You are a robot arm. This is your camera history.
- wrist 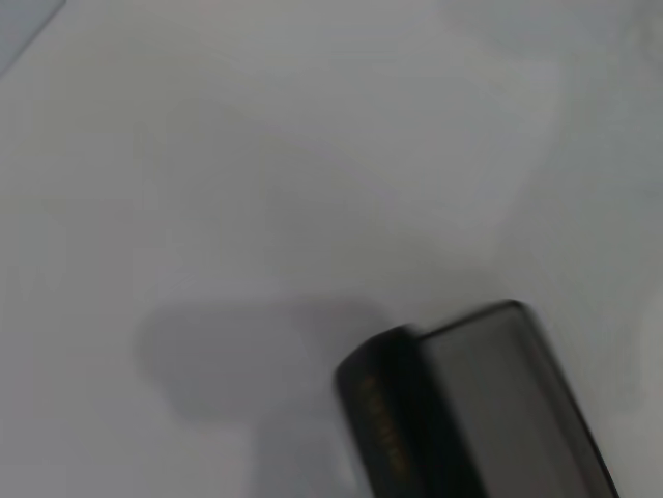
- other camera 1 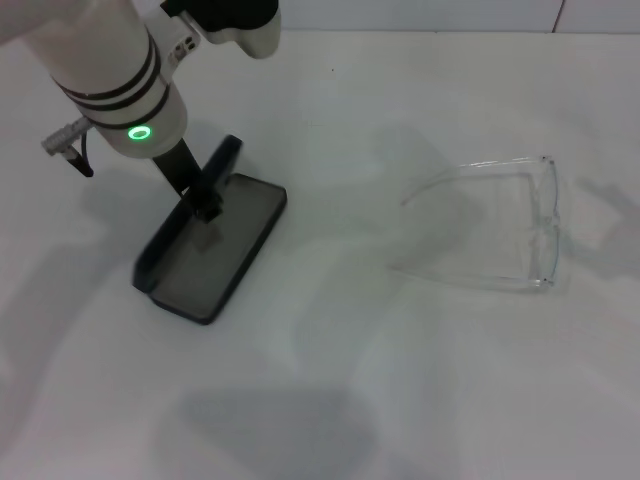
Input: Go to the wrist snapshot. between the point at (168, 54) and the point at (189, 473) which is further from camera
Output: The point at (168, 54).
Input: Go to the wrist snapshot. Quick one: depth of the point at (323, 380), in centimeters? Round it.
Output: About 27 centimetres.
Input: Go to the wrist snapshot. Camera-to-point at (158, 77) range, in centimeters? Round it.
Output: About 31 centimetres.
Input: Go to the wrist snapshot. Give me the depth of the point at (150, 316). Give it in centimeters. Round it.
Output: About 29 centimetres.
